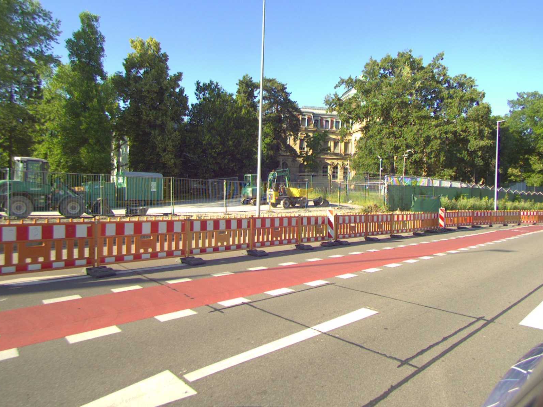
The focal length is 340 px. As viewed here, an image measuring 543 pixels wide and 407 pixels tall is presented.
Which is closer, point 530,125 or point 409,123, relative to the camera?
point 409,123

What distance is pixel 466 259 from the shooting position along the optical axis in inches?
358

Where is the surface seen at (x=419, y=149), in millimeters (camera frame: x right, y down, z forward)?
(20286, -6732, 43816)

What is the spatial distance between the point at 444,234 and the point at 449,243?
411 cm

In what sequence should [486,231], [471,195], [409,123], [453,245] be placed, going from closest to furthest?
1. [453,245]
2. [486,231]
3. [471,195]
4. [409,123]

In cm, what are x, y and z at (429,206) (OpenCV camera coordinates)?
(946, 14, 1926)

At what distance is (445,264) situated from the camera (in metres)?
8.43

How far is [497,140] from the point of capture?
46031 millimetres

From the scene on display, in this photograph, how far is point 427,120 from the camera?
152 ft

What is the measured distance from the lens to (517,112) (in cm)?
6170

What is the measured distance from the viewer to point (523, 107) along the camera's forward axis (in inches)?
2392

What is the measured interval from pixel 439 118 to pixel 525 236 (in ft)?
117

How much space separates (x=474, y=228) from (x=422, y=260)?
13.8 metres

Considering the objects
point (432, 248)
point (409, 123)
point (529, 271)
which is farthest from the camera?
point (409, 123)

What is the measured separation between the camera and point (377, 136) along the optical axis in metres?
49.7

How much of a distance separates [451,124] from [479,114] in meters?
3.87

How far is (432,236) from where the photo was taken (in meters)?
15.6

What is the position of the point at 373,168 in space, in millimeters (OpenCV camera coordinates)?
(19027, -5883, 58118)

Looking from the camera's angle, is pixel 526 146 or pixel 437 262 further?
pixel 526 146

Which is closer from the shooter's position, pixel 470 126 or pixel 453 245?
pixel 453 245

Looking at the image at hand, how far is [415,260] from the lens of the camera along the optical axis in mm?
8821

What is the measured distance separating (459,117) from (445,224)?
31.4m

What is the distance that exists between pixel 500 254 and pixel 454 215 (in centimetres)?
1190
